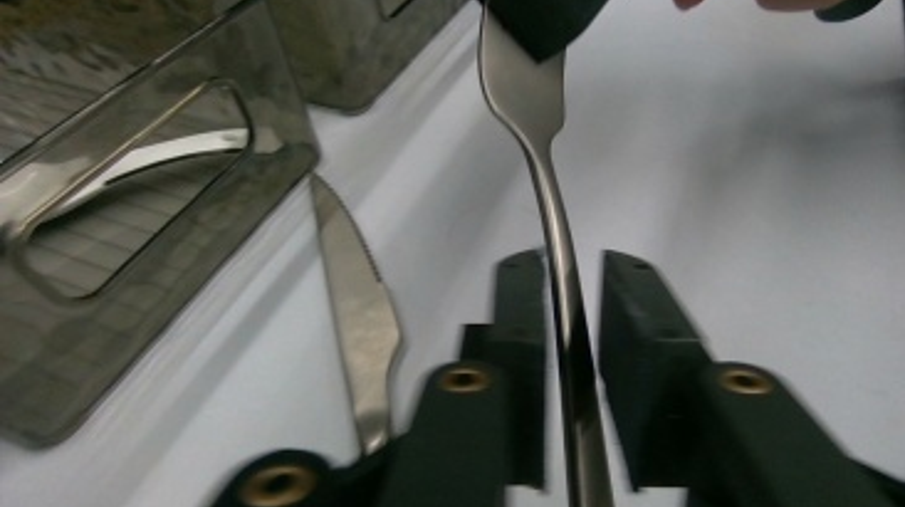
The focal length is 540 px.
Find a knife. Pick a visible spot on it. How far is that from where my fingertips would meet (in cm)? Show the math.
Where the fingertips would meet: pixel (570, 298), depth ≈ 11.4 cm
Knife: pixel (362, 305), depth ≈ 19.4 cm
Forward = object depth - fingertip depth = 19.4 - 11.4 = 8.0 cm
Right of the fingertips ≈ -6.8 cm
Down from the fingertips ≈ 0.8 cm
Total distance = √(forward² + right² + down²) = √(8.0² + (-6.8)² + 0.8²) = 10.5 cm
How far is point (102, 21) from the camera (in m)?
0.244
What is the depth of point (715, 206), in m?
0.227
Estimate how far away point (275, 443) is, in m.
0.166
